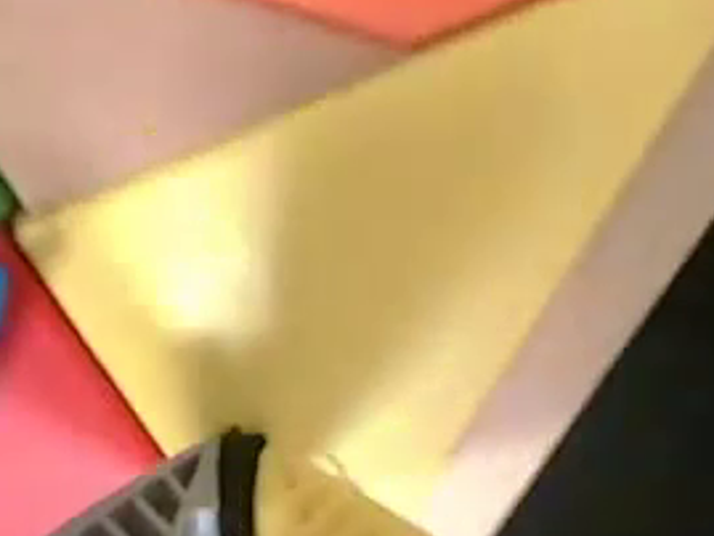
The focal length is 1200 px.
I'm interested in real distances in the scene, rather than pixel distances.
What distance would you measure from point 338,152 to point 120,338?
0.093ft

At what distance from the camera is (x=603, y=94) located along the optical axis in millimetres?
108

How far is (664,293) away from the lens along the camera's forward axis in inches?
4.99

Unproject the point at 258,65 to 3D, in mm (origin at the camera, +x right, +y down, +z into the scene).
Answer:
(-8, -17, 103)

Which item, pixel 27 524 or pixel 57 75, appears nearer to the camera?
pixel 57 75

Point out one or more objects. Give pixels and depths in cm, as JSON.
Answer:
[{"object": "yellow triangle", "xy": [407, 256], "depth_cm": 11.4}]

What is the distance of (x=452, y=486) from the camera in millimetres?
135

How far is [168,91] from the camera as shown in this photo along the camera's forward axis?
10.3cm

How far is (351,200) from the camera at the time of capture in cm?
11.0

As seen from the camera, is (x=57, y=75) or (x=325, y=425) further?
(x=325, y=425)

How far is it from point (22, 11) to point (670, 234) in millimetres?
64

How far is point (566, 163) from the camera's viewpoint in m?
0.112

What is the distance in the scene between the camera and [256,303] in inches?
4.54

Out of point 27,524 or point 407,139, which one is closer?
point 407,139

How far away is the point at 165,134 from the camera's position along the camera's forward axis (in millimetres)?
106

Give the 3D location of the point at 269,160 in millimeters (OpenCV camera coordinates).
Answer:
(-8, -10, 107)
